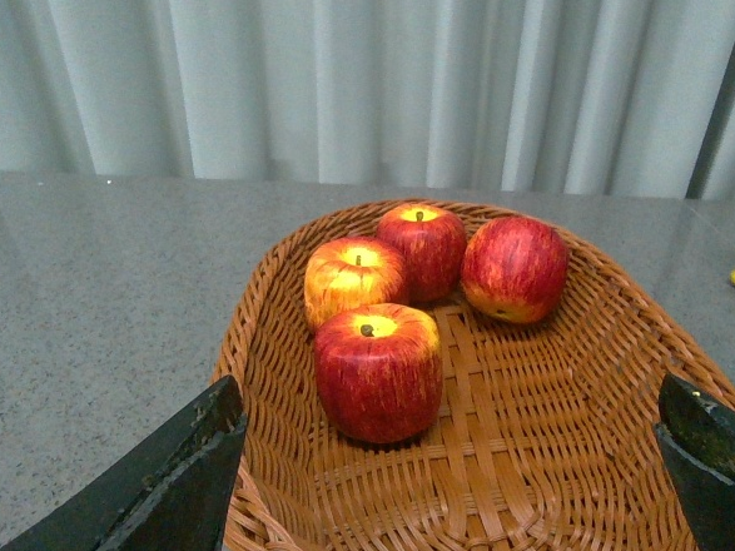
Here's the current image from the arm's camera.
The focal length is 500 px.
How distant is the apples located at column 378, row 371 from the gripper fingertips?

I estimate 13.4 centimeters.

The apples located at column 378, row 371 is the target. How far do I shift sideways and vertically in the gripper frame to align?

Go 1.7 centimeters left and 8.5 centimeters down.

